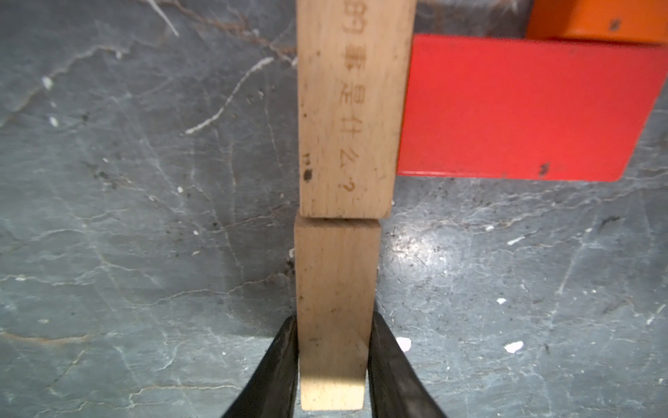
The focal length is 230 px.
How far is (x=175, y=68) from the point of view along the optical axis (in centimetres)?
6.3

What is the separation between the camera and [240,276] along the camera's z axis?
8.6cm

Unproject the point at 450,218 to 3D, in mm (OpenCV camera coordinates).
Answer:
(40, 6, 80)

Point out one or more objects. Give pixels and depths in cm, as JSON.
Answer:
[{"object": "table", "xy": [126, 217], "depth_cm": 7.7}, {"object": "red block", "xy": [506, 108], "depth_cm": 5.4}, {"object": "tan block", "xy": [336, 289], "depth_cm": 7.3}, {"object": "orange block", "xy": [596, 17], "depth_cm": 4.9}]

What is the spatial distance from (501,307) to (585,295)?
0.110 feet

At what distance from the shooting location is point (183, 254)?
8.3cm

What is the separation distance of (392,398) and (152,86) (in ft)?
0.332

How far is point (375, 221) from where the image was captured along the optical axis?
0.069 meters

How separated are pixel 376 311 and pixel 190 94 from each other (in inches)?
3.70

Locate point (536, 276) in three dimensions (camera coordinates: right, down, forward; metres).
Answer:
(0.078, 0.027, 0.090)

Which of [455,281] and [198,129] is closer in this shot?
[198,129]

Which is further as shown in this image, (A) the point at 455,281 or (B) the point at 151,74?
(A) the point at 455,281

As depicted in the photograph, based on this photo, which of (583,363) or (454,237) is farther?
(583,363)

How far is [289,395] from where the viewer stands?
0.080 metres

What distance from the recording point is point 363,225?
2.62 inches

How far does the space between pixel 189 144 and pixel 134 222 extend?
0.110 ft

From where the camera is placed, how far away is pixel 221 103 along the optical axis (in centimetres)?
6.6

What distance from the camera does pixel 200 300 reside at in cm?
8.9
